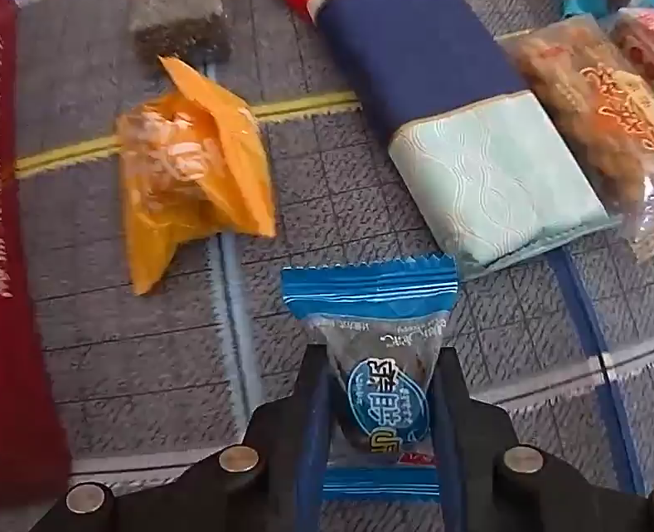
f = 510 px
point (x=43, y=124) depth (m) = 0.174
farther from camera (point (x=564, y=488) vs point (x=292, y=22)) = point (x=292, y=22)
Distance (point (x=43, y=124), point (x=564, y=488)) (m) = 0.204
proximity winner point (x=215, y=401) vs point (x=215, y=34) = point (x=215, y=401)
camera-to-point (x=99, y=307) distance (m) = 0.150
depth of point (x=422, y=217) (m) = 0.156
